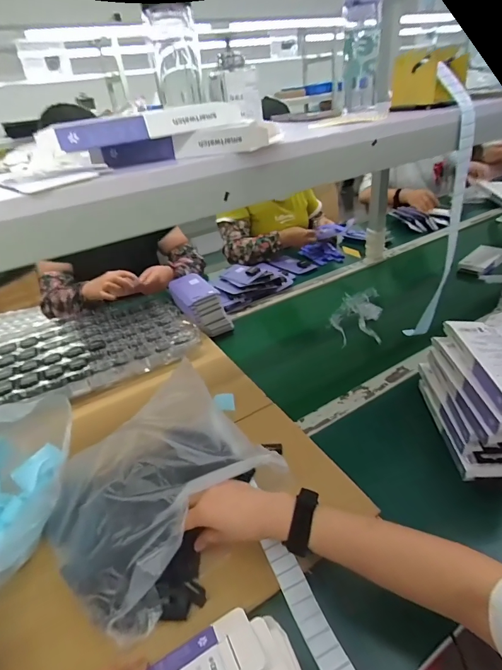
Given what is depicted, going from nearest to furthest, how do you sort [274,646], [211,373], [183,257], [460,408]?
[274,646]
[460,408]
[211,373]
[183,257]

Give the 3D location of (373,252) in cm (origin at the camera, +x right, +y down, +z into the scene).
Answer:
(41.0, -27.5, 122.7)

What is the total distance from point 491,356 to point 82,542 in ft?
1.983

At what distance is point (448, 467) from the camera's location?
1.807 feet

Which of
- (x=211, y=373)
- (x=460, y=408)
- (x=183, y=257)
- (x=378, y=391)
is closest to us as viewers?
(x=460, y=408)

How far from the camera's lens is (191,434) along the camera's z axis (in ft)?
1.746

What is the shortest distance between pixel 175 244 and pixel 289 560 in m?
1.027

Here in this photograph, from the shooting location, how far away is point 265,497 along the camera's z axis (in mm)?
432

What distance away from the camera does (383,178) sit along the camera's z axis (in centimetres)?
111.0

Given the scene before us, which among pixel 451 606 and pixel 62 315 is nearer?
pixel 451 606

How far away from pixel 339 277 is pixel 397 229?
62.8 cm

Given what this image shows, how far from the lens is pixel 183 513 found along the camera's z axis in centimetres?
43.4

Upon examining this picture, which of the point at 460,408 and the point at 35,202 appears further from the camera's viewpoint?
the point at 460,408

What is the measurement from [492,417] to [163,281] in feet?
2.797

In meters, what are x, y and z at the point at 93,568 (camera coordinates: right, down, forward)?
(-0.181, 0.269, 0.423)

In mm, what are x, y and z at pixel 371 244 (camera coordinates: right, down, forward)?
(400, -301, 1221)

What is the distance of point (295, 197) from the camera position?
1.401 meters

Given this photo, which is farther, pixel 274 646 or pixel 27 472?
pixel 27 472

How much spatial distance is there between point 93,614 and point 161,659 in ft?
0.293

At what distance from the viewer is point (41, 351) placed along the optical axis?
878 millimetres

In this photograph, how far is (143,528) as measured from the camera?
0.422m

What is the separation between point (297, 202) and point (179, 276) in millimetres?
593

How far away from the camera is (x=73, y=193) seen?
13.50 inches
